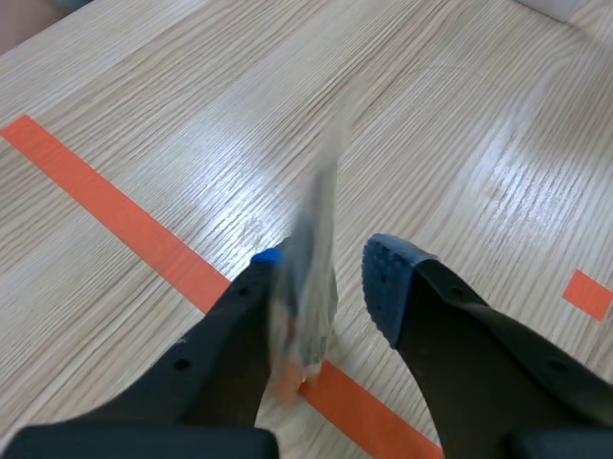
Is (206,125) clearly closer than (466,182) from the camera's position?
No

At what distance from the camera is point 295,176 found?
0.22m

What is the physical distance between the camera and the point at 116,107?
249 millimetres

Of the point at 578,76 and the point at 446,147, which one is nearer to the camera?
the point at 446,147

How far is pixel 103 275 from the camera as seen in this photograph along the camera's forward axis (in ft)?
0.64

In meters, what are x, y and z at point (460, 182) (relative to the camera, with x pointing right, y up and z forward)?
(0.088, 0.033, 0.220)

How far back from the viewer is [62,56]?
271 mm

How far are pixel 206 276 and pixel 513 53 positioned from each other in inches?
10.47

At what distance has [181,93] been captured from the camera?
0.25 m

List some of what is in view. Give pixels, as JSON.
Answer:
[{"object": "blurred card", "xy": [315, 251]}]

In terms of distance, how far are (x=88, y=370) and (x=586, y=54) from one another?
372 millimetres

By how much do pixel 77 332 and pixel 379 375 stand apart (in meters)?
0.15

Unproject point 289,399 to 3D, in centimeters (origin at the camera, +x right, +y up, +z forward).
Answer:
(-0.9, -7.2, 16.7)

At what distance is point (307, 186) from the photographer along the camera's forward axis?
0.22 meters

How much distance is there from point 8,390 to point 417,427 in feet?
0.60

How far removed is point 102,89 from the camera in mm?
256

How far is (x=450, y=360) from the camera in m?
0.10
